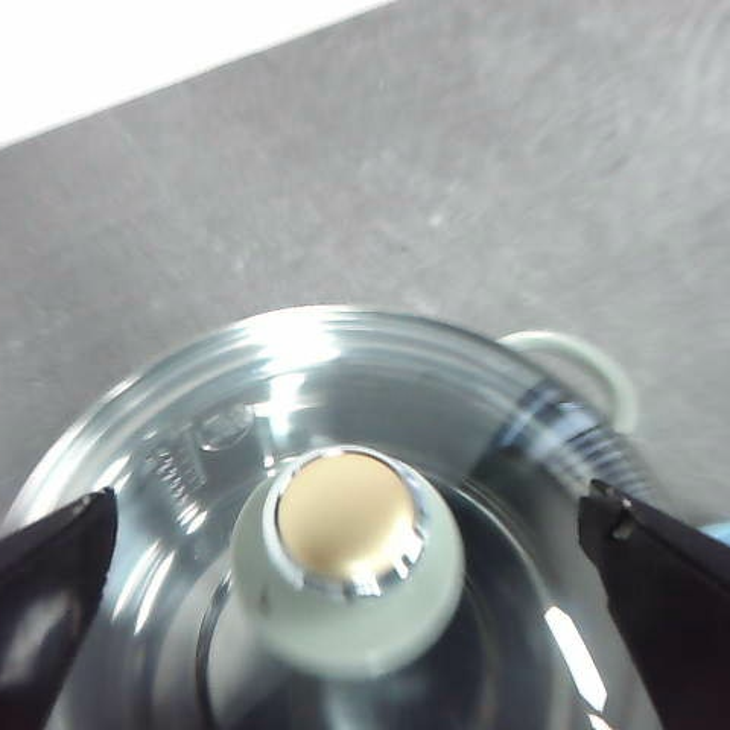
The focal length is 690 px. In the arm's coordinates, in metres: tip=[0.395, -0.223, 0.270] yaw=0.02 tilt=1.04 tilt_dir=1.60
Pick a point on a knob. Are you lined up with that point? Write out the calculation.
Knob: pixel (347, 557)
Going straight down, the gripper lands at: (356, 640)
Offset right in the picture ~ -0.003 m
Offset up in the picture ~ 0.014 m
Picture right, in the arm's axes = (cos(yaw), sin(yaw)) = (cos(0.02), sin(0.02)) = (1.000, 0.020)
Picture up, in the arm's axes = (-sin(yaw), cos(yaw)) = (-0.020, 1.000)
Move = offset right * picture right + offset up * picture up = -0.003 * (1.000, 0.020) + 0.014 * (-0.020, 1.000) = (-0.003, 0.014) m
Goal = tip + move = (0.395, -0.223) + (-0.003, 0.014) = (0.392, -0.209) m
Distance to move = sqrt((-0.003)**2 + 0.014**2) = 0.014 m
Lined up (within 0.02 m)? 0.014 < 0.02, so yes
